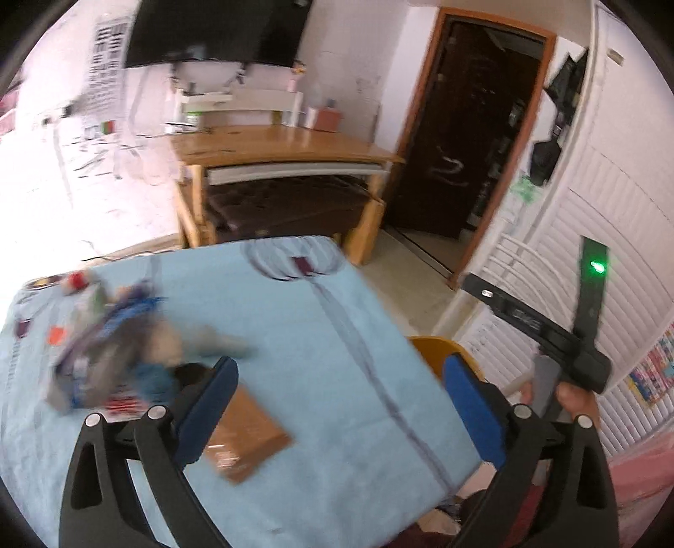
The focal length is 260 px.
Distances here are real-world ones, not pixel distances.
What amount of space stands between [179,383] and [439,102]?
7.112 ft

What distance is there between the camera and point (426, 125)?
1.618 m

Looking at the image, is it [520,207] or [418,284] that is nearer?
[520,207]

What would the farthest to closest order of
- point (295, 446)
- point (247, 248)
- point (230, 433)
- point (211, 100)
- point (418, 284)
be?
point (418, 284)
point (211, 100)
point (247, 248)
point (295, 446)
point (230, 433)

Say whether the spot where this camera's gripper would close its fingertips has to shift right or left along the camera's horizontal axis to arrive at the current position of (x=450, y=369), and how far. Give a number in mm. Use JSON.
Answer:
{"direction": "right", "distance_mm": 49}

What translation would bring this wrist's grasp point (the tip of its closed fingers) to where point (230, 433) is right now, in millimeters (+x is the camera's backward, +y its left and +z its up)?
(-27, 79, -74)

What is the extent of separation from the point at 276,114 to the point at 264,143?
617 millimetres

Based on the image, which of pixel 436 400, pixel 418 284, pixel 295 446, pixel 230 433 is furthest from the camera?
pixel 418 284

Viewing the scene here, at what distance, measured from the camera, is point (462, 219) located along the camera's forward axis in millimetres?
2224

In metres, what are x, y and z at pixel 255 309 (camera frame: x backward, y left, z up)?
(-0.283, 0.094, -0.025)

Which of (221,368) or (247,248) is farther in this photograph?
(247,248)

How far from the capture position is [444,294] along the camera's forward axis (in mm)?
1702

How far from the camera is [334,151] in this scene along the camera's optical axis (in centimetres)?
107.3

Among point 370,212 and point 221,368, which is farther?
point 370,212

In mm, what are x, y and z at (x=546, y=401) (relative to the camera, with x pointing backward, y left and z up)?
(-156, -183, -100)

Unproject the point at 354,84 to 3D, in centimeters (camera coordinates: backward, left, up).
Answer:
(-145.0, -11.3, 146.6)

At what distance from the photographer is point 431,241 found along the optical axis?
85.69 inches

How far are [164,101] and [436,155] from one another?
6.341 ft

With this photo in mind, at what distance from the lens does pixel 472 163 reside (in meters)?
1.847

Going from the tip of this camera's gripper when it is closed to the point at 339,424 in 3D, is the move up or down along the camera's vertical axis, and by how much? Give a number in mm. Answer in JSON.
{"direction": "down", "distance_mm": 87}

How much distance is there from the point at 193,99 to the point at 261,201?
678 millimetres

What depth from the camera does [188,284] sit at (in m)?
0.280

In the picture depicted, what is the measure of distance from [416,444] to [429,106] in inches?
82.07

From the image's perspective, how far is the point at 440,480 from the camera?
0.575 feet

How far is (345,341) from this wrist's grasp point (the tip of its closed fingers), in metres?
0.151

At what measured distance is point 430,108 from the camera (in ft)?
4.981

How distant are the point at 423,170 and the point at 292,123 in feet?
3.605
